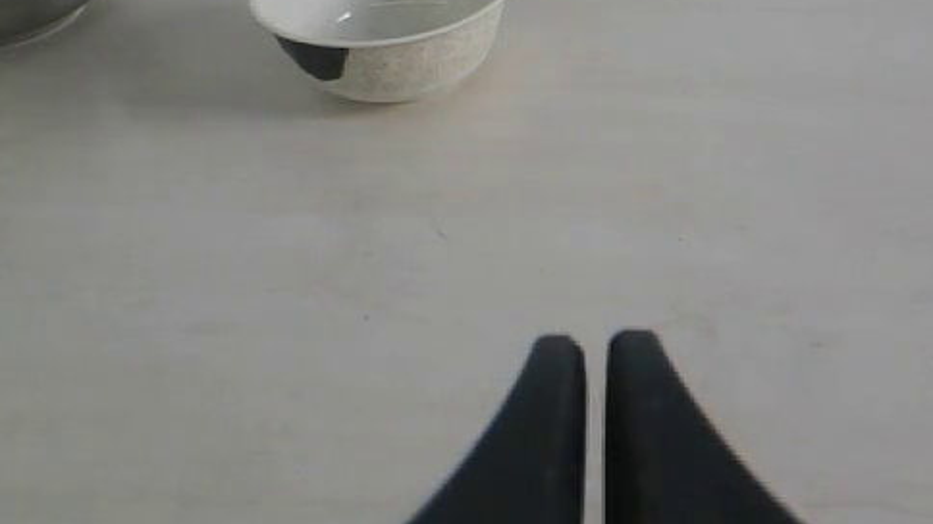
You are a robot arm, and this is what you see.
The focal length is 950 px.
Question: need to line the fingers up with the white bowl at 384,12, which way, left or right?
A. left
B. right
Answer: A.

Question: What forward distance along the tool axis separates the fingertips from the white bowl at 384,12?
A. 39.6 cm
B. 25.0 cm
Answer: A.

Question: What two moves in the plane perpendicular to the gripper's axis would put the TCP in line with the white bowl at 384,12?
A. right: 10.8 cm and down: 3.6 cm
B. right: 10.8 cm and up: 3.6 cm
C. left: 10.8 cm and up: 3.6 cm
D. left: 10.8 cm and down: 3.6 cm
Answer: D.

